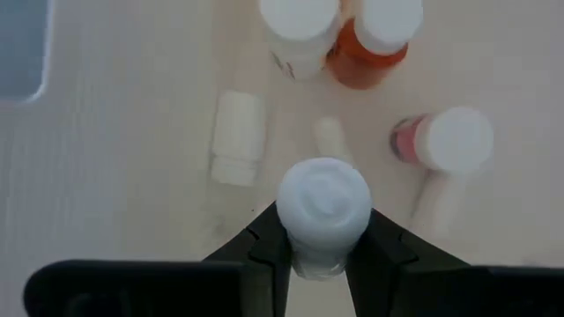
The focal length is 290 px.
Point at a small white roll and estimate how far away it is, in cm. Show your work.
Position in the image: (323, 207)
Edges: (284, 228), (372, 202)
Span in the image = √((372 − 284)² + (228 − 202)²) = 92 px
Physical span ≈ 2.5 cm
Distance = focal length × physical span / span in the image = 290 × 2.5 / 92 = 7.9 cm
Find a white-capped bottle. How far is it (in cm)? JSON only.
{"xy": [298, 32], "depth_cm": 16.1}
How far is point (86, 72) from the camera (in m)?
0.261
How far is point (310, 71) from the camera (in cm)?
22.4
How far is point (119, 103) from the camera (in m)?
0.263
